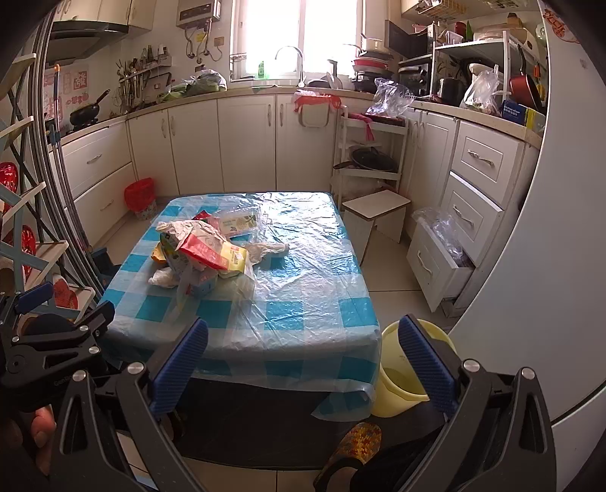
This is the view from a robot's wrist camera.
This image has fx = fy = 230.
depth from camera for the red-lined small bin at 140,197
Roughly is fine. 1.3 m
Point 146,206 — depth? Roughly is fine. 1.3 m
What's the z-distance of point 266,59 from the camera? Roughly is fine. 1.4 m
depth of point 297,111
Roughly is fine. 1.2 m
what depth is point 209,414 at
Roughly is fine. 0.5 m
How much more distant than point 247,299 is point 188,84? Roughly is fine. 0.7 m
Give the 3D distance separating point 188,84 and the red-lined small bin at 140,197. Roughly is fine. 0.8 m
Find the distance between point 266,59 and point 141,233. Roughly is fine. 1.6 m
